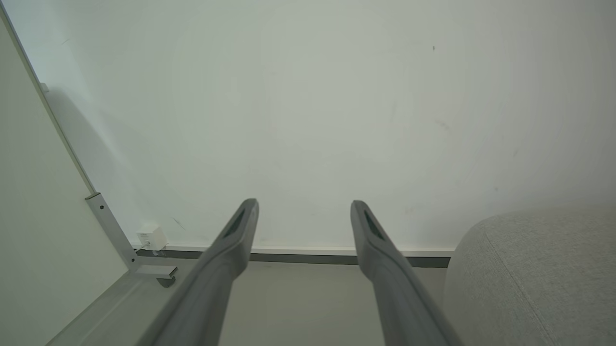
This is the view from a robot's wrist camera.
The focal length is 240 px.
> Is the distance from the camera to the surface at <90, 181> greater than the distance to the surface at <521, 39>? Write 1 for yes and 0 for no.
1
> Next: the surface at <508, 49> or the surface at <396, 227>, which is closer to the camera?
surface at <508, 49>
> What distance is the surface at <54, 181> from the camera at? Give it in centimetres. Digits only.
63.4
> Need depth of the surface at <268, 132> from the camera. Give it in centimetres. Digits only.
63.6
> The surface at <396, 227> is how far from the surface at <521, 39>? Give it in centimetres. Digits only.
49.3
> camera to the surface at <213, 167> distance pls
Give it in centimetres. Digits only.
73.5
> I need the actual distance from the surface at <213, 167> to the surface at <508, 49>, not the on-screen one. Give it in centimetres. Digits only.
77.8
